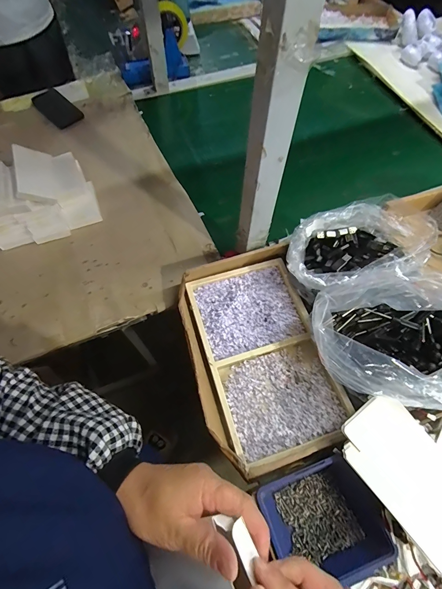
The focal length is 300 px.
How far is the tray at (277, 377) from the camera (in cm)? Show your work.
Opposite edges: (215, 261), (298, 461)
True size across the view ≈ 36.5 cm
Size in the image = sqrt((298 - 215)^2 + (461 - 261)^2) = 217 px
Depth = focal length * true size / size in the image = 300 * 36.5 / 217 = 50.5 cm
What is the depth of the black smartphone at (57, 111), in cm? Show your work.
Opposite edges: (39, 93), (74, 124)
True size across the view ≈ 13.4 cm
Size in the image = sqrt((74 - 39)^2 + (124 - 93)^2) = 47 px
Depth = focal length * true size / size in the image = 300 * 13.4 / 47 = 85.5 cm
